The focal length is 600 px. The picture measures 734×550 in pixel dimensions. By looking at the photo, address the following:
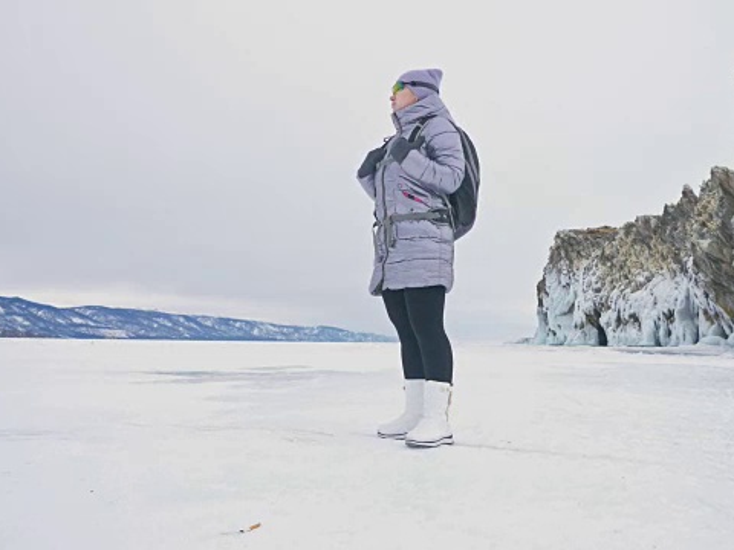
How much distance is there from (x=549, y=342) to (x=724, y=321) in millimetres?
28975

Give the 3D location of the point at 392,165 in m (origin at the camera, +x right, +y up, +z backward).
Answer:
(0.14, 0.61, -3.31)

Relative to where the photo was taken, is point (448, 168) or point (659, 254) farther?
point (659, 254)

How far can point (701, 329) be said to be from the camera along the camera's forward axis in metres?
37.3

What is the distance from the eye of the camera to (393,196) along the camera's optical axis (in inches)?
128

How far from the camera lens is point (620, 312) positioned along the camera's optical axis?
48.8 m

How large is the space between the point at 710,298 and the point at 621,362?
27699mm

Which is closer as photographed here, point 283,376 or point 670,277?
point 283,376

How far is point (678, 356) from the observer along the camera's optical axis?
656 inches

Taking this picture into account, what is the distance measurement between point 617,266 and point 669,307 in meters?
9.88

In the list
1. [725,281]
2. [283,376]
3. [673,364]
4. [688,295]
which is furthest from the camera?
[688,295]

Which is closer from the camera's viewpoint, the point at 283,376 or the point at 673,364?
the point at 283,376

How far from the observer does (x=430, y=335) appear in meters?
3.12

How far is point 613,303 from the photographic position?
164ft

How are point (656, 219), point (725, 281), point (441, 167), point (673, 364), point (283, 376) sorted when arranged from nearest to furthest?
point (441, 167)
point (283, 376)
point (673, 364)
point (725, 281)
point (656, 219)

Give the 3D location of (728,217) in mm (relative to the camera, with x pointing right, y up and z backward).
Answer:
(20236, 3213, -32468)

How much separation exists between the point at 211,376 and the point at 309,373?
1.39 m

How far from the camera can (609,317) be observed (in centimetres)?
5046

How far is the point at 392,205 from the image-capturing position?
3253mm

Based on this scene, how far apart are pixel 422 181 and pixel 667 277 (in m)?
45.9

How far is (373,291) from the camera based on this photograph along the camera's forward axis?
3.43m

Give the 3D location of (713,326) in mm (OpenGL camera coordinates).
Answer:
(21173, -3131, -35518)

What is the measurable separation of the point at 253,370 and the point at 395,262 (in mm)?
6640
